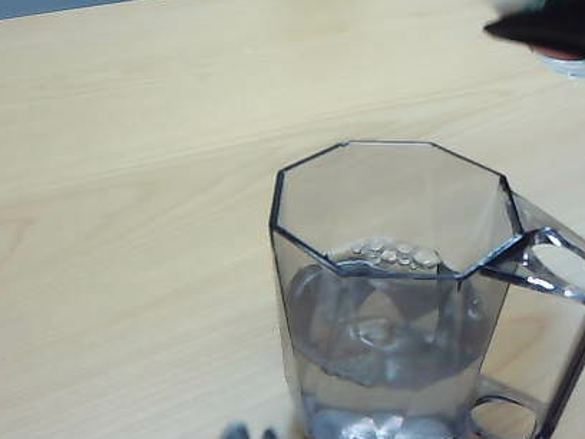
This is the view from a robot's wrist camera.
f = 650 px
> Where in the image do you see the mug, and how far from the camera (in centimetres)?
(419, 306), 18.6 cm
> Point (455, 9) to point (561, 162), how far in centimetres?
31.9 cm
